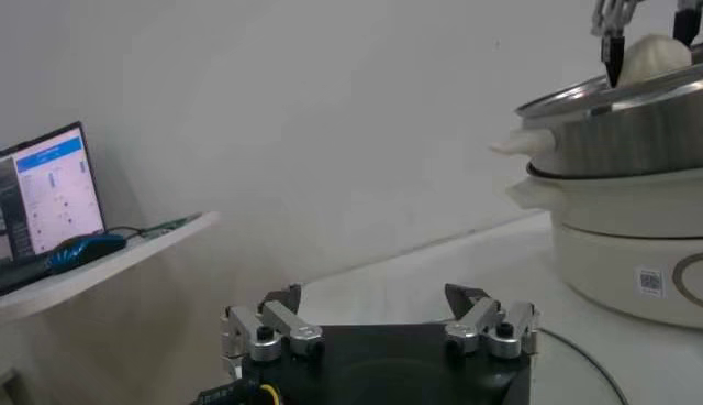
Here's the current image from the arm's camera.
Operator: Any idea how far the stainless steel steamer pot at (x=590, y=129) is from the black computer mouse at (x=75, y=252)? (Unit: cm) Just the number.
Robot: 60.4
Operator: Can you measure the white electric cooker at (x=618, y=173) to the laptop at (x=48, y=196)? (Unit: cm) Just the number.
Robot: 94.6
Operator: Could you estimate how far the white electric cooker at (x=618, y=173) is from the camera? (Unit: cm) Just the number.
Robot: 30.0
